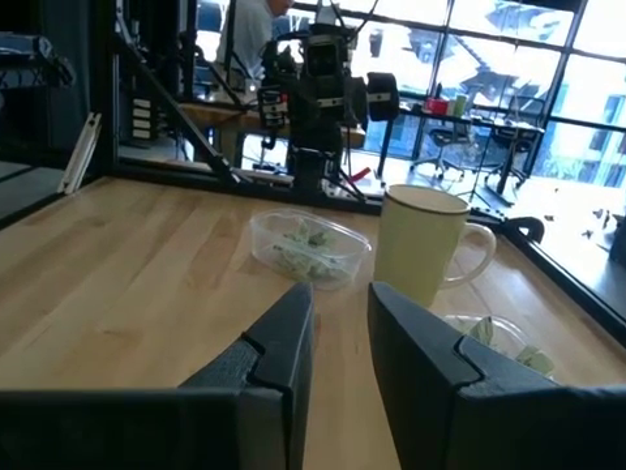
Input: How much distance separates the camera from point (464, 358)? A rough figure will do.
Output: approximately 7 cm
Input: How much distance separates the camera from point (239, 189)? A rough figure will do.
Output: approximately 75 cm
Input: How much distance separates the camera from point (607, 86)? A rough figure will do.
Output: approximately 409 cm
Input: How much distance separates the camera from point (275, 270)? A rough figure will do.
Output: approximately 51 cm
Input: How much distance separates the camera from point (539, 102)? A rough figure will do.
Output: approximately 417 cm
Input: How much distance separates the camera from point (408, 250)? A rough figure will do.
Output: approximately 45 cm
